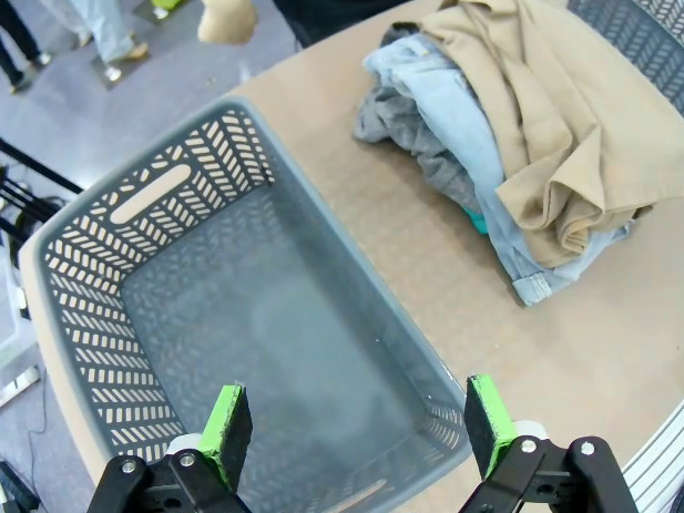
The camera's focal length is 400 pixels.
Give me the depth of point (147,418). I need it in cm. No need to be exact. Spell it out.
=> Twenty-nine centimetres.
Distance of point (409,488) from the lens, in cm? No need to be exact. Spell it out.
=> Twenty centimetres.
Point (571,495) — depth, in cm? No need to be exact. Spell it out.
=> Eight centimetres.
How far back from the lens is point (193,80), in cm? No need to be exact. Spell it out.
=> One hundred fifty-six centimetres.
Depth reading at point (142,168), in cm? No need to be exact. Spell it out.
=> Twenty-nine centimetres.
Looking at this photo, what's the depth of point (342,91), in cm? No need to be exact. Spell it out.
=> Forty-three centimetres.
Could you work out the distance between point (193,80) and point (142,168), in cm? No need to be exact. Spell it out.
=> One hundred fifty-four centimetres.
